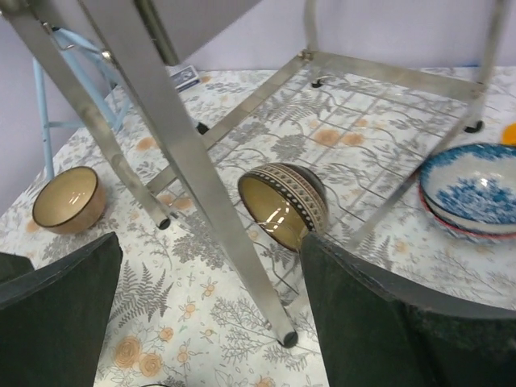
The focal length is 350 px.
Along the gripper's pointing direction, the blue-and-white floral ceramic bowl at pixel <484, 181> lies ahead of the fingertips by 0.180 metres.
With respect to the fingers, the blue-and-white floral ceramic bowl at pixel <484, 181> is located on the right.
